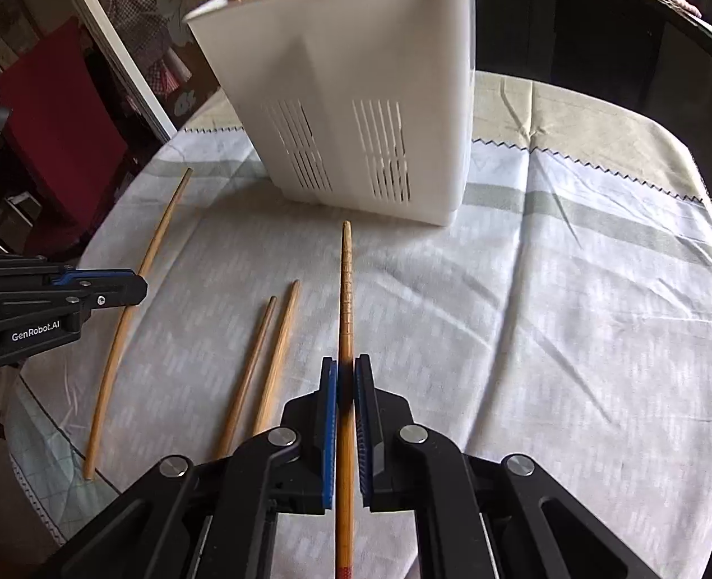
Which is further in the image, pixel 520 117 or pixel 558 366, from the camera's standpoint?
pixel 520 117

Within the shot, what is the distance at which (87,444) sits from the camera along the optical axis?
18.7 cm

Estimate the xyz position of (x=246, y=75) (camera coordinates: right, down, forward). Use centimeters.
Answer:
(-5.7, -11.3, 15.1)

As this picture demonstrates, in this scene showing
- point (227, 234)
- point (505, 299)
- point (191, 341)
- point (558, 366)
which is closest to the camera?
point (558, 366)

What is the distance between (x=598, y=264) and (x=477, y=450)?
14.1 cm

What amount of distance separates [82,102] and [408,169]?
113.5 cm

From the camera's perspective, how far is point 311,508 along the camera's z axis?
6.4cm

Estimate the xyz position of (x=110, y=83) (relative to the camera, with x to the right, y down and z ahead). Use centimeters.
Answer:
(-86.9, -74.2, 83.8)

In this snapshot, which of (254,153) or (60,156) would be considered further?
(60,156)

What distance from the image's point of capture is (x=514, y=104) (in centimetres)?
27.1

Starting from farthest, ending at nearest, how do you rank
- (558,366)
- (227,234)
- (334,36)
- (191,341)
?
(227,234) > (191,341) > (558,366) > (334,36)

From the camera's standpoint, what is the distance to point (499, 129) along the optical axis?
0.26 meters

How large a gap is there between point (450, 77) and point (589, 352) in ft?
0.53

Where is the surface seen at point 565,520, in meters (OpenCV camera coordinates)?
(0.043, 0.046, 0.048)

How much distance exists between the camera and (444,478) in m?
0.06

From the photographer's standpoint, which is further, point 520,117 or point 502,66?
point 502,66

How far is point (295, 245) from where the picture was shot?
0.768 ft

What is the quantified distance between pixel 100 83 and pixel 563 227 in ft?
4.67

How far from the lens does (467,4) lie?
3.66 inches

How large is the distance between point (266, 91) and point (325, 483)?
178mm

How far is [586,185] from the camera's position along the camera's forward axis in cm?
21.6

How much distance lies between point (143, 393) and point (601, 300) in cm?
30.8

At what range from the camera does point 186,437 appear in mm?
183
